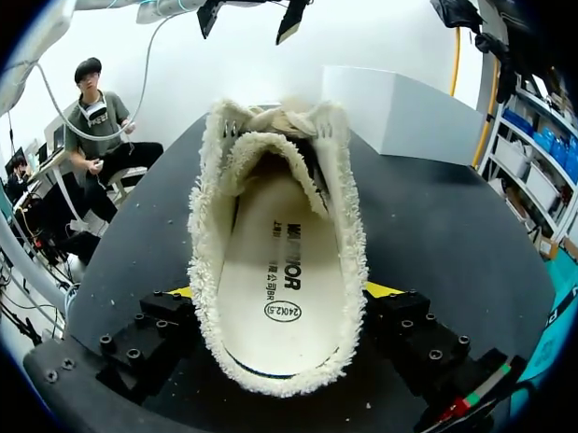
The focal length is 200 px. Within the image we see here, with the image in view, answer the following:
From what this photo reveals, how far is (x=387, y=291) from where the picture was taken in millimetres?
85

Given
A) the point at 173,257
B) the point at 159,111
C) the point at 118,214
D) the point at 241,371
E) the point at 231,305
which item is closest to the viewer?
the point at 241,371

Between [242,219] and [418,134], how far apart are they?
0.322m

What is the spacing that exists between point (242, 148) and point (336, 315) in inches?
3.61

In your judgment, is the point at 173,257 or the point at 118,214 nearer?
the point at 173,257

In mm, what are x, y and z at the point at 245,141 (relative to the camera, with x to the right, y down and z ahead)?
(-22, -37, 91)

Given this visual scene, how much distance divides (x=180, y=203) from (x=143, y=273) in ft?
0.282

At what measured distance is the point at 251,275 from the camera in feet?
0.315

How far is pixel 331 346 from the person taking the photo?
68 mm

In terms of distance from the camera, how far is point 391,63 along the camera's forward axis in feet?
2.900

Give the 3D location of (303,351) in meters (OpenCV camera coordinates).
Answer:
(0.006, 0.056, 0.068)

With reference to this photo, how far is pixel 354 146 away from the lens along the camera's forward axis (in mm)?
302

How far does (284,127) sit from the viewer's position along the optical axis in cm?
14.7

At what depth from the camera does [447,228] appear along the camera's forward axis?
16.5 centimetres

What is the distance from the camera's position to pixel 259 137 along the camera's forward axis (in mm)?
91

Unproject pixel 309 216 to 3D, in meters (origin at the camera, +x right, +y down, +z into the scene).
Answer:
(0.013, 0.000, 0.120)

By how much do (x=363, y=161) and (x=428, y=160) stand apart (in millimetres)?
161

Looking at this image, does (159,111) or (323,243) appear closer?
(323,243)

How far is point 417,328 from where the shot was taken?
0.182 ft

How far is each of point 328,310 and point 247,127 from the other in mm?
127

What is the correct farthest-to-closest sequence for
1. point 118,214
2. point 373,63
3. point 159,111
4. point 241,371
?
1. point 159,111
2. point 373,63
3. point 118,214
4. point 241,371

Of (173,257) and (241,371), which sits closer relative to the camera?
(241,371)

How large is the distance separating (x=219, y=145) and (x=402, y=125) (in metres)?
0.292
